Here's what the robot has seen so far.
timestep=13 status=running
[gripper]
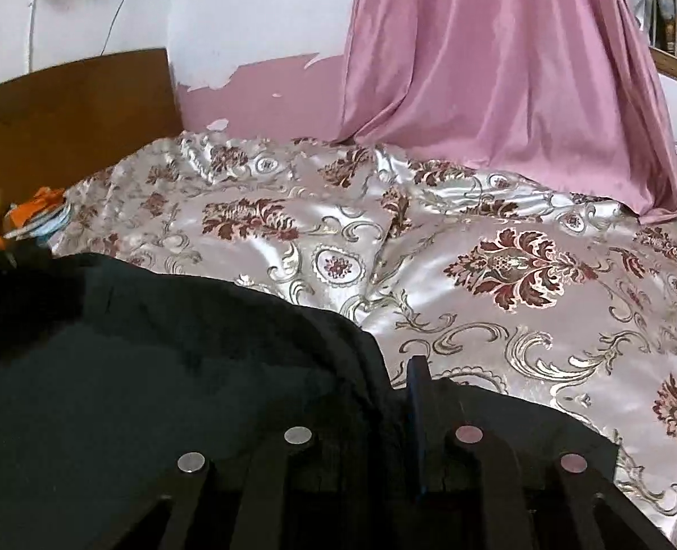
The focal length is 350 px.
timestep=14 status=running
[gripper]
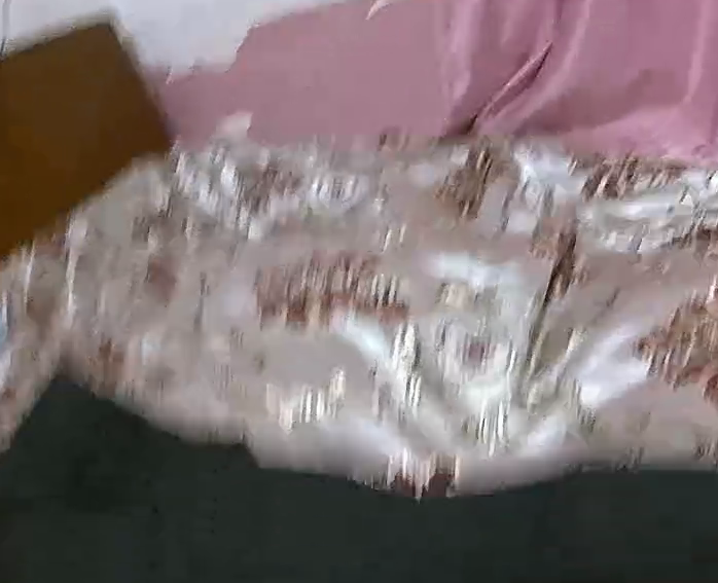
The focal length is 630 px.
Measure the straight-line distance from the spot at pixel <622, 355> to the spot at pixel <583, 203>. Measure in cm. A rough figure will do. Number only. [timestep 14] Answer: 42
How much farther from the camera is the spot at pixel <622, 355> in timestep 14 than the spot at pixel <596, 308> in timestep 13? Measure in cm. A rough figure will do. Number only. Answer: 19
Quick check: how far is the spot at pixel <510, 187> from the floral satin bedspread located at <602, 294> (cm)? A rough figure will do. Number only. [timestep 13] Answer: 52
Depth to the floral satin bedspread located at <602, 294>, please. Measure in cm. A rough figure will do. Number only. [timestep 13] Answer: 31
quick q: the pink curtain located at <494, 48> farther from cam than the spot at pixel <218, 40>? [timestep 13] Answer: No.
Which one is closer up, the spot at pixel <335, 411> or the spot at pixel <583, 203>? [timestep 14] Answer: spot at pixel <335, 411>
